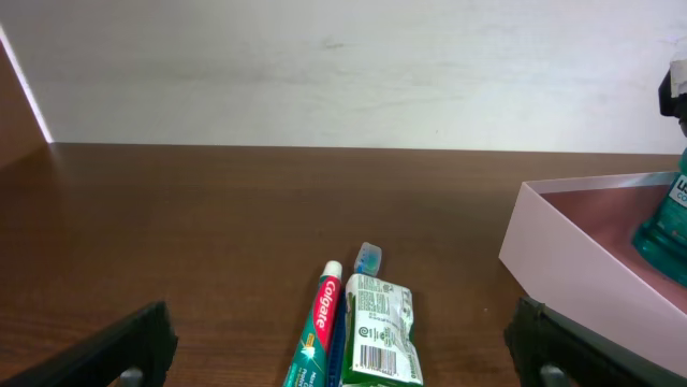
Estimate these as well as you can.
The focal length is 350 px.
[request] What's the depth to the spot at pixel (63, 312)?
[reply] 301 millimetres.
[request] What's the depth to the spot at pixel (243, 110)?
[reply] 594 millimetres.
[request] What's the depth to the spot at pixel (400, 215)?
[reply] 442 millimetres.
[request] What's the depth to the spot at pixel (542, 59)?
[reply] 542 millimetres.
